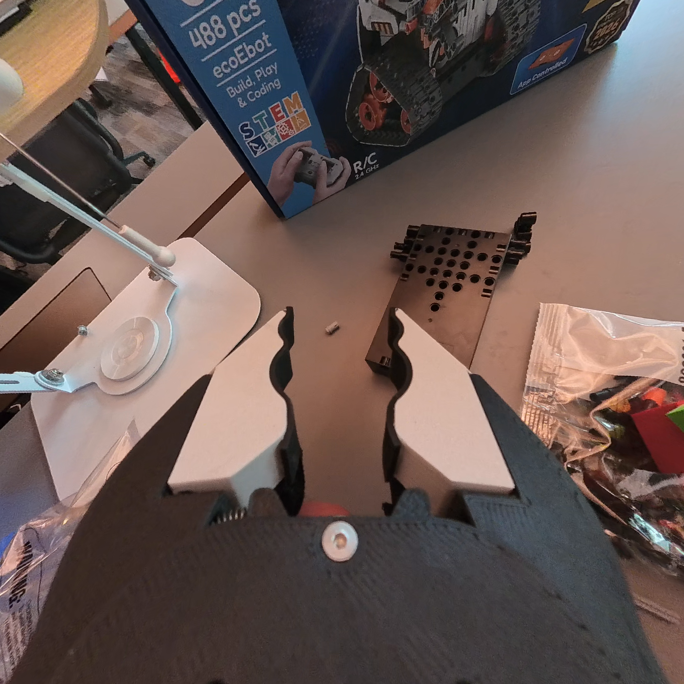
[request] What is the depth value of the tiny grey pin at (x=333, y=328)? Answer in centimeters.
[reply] 21.1
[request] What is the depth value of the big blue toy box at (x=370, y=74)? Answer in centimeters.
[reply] 19.3
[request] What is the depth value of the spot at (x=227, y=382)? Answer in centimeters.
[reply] 8.9
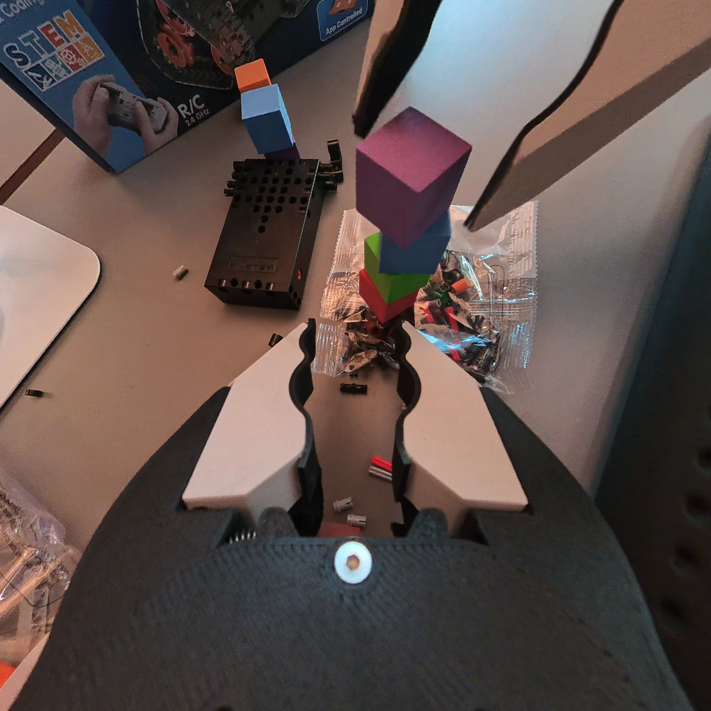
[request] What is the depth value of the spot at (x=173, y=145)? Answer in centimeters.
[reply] 26.5
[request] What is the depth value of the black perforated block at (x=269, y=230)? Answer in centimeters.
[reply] 19.5
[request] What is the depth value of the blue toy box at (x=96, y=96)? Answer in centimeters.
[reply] 21.5
